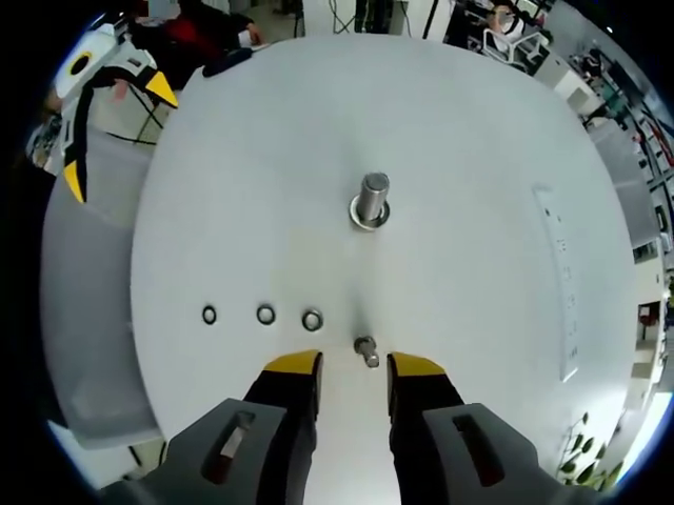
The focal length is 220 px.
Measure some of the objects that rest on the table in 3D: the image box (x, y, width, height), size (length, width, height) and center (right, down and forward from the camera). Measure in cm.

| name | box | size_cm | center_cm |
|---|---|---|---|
| metal cylinder | [356, 173, 34, 50] | [2.0, 1.7, 6.6] | [2.6, -3.7, 17.6] |
| small metal bolt | [350, 173, 41, 58] | [3.4, 2.7, 6.6] | [2.7, -3.7, 17.6] |

